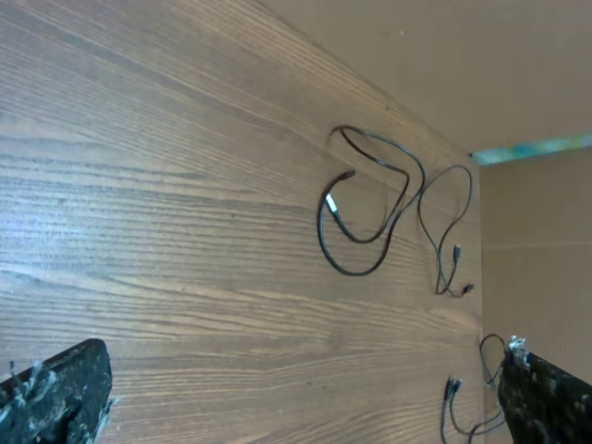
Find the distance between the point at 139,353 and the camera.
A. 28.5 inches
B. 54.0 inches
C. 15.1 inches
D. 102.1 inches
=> C. 15.1 inches
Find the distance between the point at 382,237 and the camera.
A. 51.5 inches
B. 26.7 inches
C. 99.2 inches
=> B. 26.7 inches
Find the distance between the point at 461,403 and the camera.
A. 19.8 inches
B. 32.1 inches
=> B. 32.1 inches
